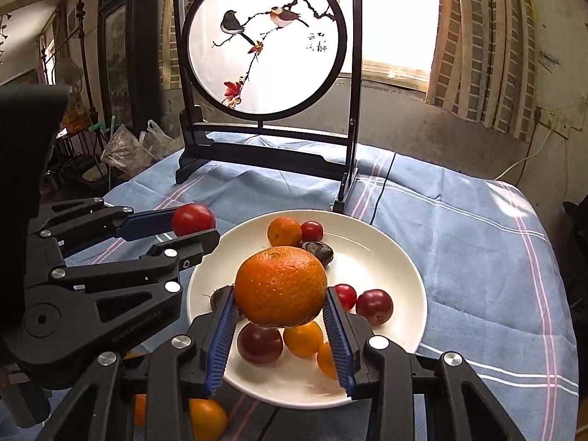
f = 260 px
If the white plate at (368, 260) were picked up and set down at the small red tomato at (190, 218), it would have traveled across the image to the left.
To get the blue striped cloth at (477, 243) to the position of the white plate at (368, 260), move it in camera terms 21.4 centimeters to the left, 1.6 centimeters down and 2.3 centimeters back.
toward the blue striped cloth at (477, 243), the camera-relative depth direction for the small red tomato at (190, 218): farther
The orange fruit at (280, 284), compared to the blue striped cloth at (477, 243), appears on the left side in the image.
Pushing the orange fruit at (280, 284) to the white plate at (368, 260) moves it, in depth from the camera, farther
